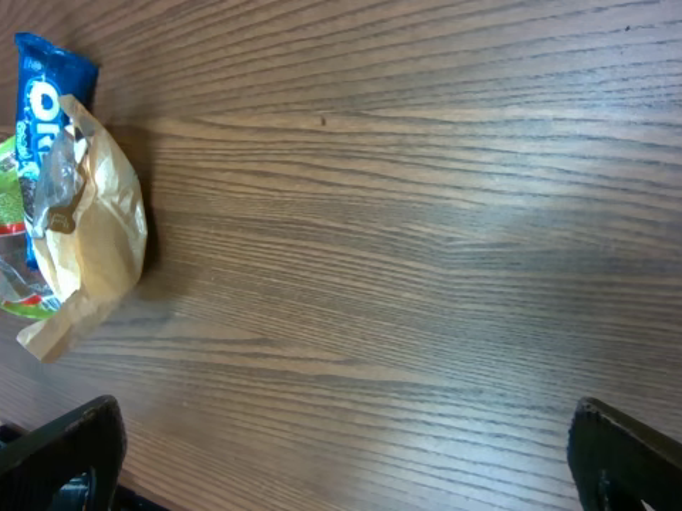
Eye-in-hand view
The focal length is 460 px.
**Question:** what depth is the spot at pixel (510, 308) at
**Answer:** 0.263 m or so.

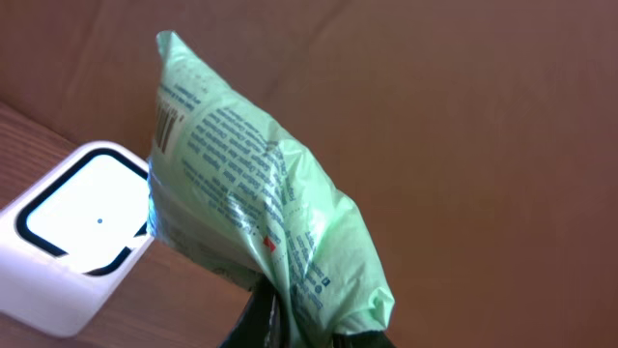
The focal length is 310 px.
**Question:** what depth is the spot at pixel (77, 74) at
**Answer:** 0.296 m or so.

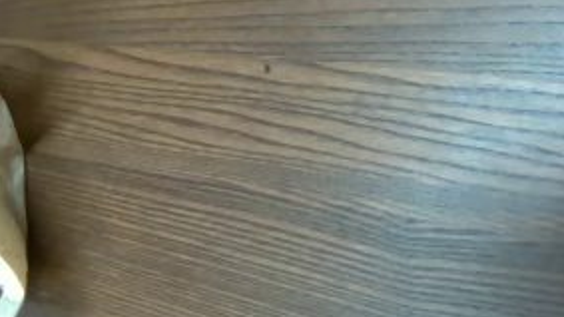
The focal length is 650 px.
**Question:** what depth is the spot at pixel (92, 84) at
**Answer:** 0.406 m or so.

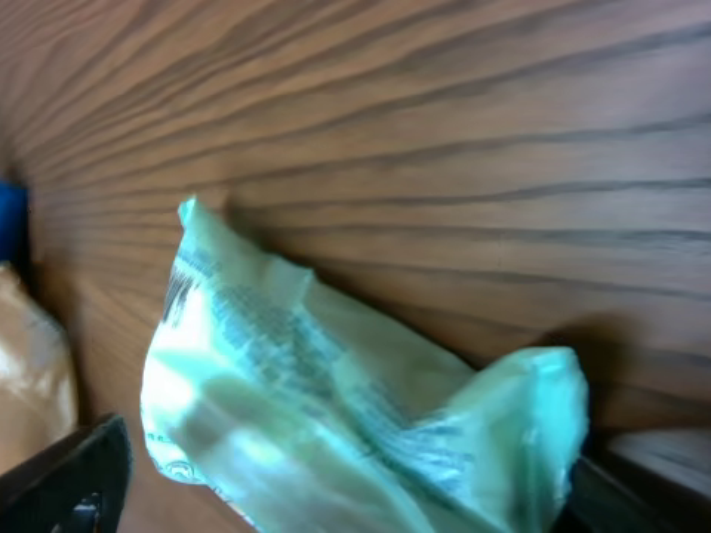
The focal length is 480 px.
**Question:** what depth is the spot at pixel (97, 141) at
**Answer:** 0.215 m or so.

